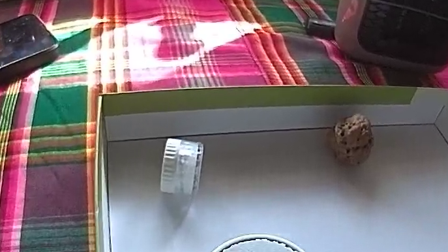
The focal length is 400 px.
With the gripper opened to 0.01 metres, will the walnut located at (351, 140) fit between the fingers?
nope
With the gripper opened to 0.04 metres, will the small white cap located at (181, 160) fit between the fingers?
yep
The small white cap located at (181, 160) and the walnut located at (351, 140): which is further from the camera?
the walnut
